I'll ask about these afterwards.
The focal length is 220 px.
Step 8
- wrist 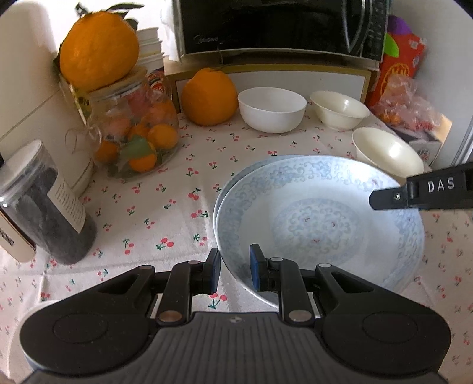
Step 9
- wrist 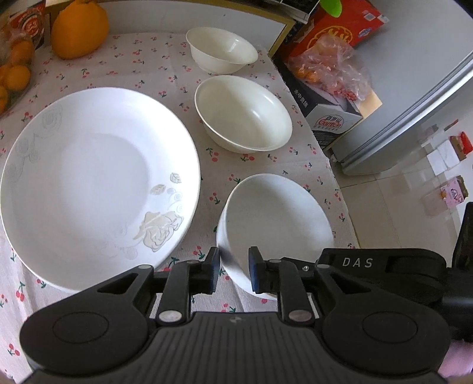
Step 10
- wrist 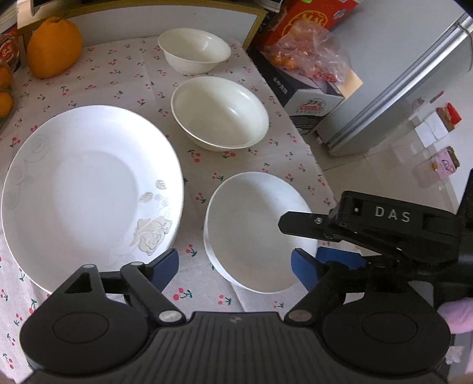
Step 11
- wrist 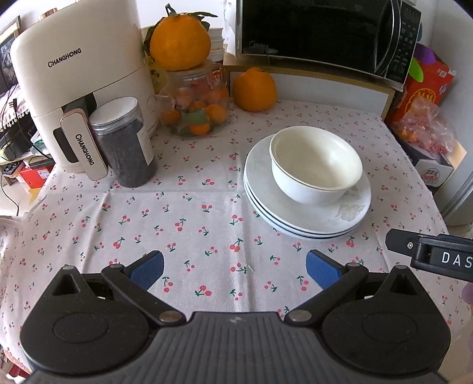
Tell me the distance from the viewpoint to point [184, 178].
321 millimeters
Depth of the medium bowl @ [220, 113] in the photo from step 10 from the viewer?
279 millimeters
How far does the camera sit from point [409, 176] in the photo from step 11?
342 millimeters
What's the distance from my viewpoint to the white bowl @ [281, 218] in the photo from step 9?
193 millimeters
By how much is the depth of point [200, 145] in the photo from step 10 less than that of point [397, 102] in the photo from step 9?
275 millimeters
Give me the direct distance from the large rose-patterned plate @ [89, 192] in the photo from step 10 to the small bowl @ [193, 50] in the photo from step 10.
288 millimeters
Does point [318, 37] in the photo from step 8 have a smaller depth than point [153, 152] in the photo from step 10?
no
